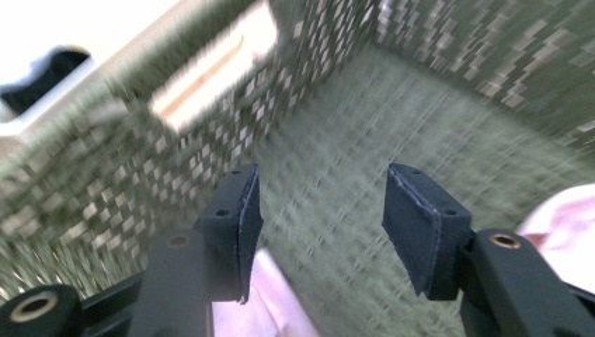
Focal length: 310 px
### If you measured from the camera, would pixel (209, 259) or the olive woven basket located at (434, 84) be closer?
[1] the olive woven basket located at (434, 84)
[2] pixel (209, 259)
[2]

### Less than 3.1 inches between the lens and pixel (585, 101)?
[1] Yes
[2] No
[2]

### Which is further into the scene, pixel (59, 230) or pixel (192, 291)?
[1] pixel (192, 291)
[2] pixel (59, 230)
[2]

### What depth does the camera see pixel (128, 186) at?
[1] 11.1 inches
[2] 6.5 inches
[2]

